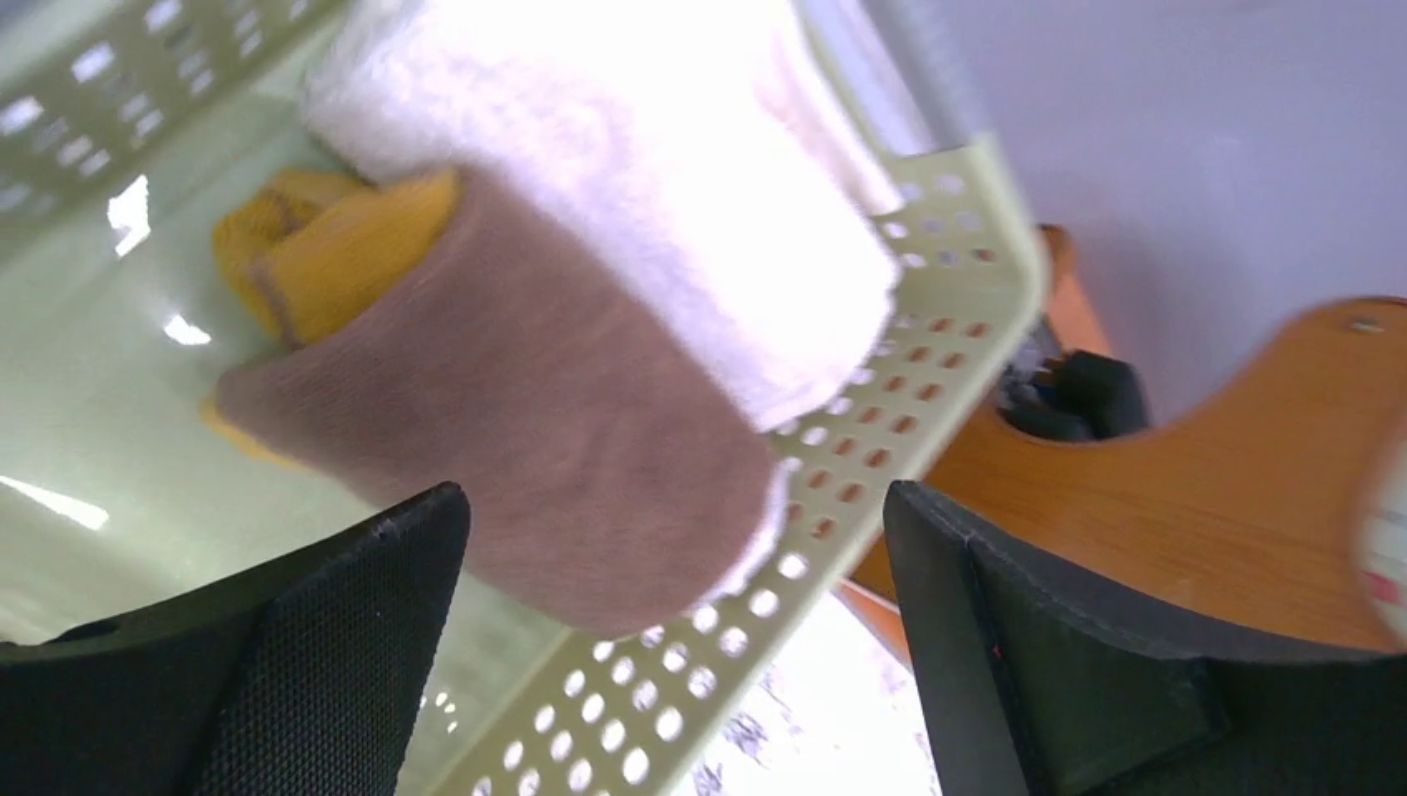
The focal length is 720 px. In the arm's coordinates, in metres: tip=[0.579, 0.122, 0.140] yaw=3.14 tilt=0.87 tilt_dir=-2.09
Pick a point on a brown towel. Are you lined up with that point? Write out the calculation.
Brown towel: pixel (510, 385)
Where the gripper would land, going straight down: (581, 450)
Offset right in the picture ≈ -0.018 m
Offset up in the picture ≈ 0.019 m
Picture right, in the arm's axes = (cos(yaw), sin(yaw)) = (cos(3.14), sin(3.14)) = (-1.000, 0.002)
Picture up, in the arm's axes = (-sin(yaw), cos(yaw)) = (-0.002, -1.000)
Move = offset right * picture right + offset up * picture up = -0.018 * (-1.000, 0.002) + 0.019 * (-0.002, -1.000) = (0.018, -0.019) m
Target = tip + move = (0.579, 0.122) + (0.018, -0.019) = (0.597, 0.103) m
Distance to move = sqrt(0.018^2 + (-0.019)^2) = 0.026 m
Lined up (within 0.02 m)? 0.026 >= 0.02, so no
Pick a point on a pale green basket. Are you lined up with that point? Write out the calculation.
Pale green basket: pixel (564, 712)
Where the gripper would land, going straight down: (581, 450)
Offset right in the picture ≈ 0.003 m
Offset up in the picture ≈ -0.094 m
Picture right, in the arm's axes = (cos(yaw), sin(yaw)) = (cos(3.14), sin(3.14)) = (-1.000, 0.002)
Picture up, in the arm's axes = (-sin(yaw), cos(yaw)) = (-0.002, -1.000)
Move = offset right * picture right + offset up * picture up = 0.003 * (-1.000, 0.002) + (-0.094) * (-0.002, -1.000) = (-0.003, 0.094) m
Target = tip + move = (0.579, 0.122) + (-0.003, 0.094) = (0.576, 0.216) m
Distance to move = sqrt((-0.003)^2 + 0.094^2) = 0.094 m
Lined up (within 0.02 m)? 0.094 >= 0.02, so no
